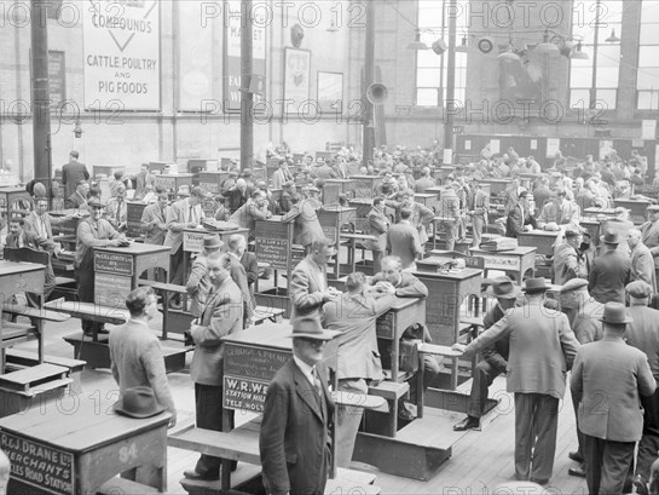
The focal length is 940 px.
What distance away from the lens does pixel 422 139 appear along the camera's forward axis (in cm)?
4224

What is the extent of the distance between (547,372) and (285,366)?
2972mm

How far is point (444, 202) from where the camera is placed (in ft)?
60.7

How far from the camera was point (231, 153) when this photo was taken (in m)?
34.1

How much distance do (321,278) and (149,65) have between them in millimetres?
21531

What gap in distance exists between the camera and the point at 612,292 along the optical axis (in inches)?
440

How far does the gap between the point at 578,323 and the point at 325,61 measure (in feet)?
105

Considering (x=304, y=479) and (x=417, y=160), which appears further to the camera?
(x=417, y=160)

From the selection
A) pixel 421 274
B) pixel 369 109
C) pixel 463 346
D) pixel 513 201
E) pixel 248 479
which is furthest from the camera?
pixel 369 109

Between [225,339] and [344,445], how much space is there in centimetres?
156

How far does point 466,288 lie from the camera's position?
1005cm

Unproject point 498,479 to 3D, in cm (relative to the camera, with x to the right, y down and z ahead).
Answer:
(145, 199, 811)

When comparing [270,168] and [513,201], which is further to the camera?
[270,168]

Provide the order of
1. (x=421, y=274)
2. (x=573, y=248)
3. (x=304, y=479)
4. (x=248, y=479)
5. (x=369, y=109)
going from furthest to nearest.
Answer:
(x=369, y=109) → (x=573, y=248) → (x=421, y=274) → (x=248, y=479) → (x=304, y=479)

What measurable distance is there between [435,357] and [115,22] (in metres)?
20.6

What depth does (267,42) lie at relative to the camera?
116 feet

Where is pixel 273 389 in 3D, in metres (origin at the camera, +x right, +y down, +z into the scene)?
(-0.32, 0.80, 5.34)

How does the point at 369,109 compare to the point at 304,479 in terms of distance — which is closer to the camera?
the point at 304,479

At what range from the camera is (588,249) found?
43.2ft

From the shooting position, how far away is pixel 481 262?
40.4ft

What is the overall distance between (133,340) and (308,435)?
6.71 feet

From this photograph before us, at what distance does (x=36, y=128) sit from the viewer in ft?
59.0

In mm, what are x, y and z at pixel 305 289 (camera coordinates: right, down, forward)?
(-237, 414, 9232)
